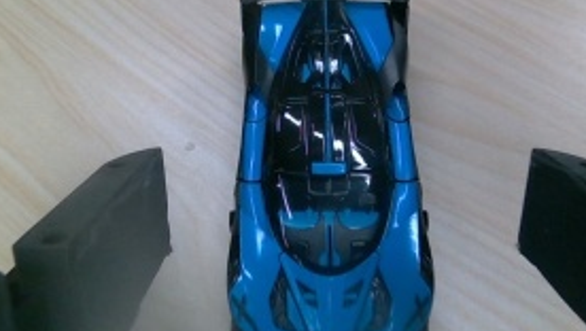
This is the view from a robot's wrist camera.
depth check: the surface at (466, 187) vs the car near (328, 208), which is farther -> The surface at (466, 187)
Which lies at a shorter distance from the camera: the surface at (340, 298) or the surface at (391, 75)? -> The surface at (340, 298)
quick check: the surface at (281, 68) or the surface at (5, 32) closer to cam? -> The surface at (281, 68)
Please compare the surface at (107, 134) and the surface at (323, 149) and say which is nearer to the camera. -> The surface at (323, 149)
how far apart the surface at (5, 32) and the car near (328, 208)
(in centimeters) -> 18.2 cm
